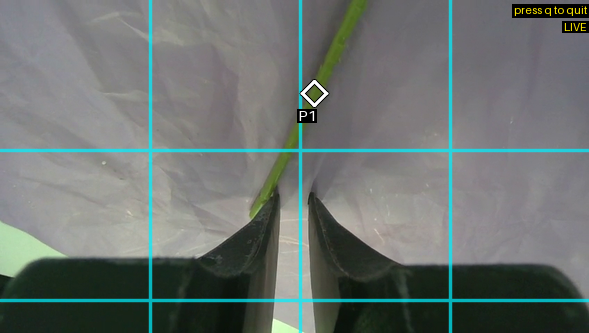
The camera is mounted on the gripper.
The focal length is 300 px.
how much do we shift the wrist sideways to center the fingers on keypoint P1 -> 0.8 centimeters to the right
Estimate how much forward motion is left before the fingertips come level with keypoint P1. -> 1.7 centimeters
